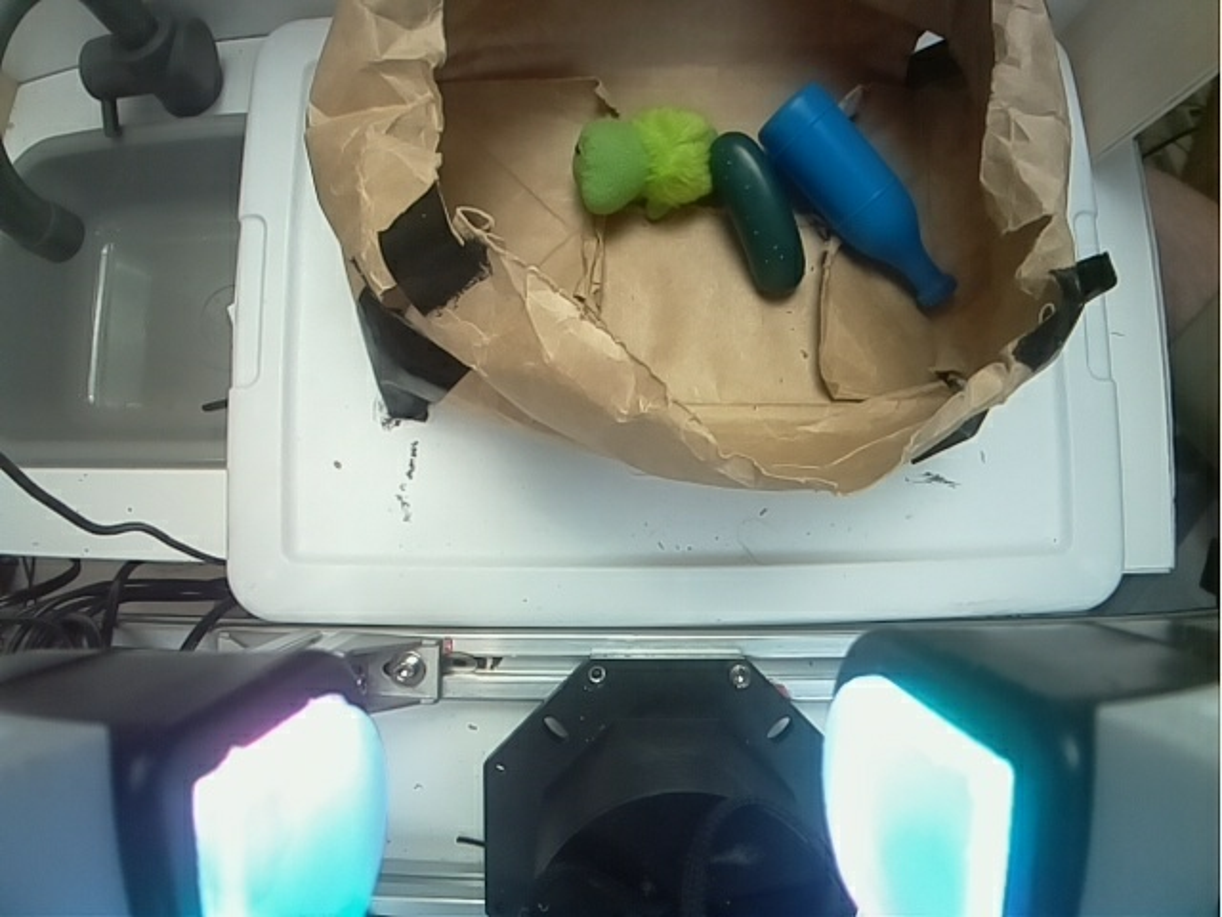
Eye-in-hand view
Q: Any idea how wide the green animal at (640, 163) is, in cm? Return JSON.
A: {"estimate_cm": 3.7}
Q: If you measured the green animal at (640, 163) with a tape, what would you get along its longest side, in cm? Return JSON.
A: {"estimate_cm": 5.7}
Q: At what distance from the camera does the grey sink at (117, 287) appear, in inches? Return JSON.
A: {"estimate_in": 14.4}
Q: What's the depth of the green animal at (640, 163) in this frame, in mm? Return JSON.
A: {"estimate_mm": 257}
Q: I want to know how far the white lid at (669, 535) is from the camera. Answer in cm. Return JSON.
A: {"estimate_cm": 28.0}
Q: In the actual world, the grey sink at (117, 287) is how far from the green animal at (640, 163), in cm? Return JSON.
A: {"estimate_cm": 32.7}
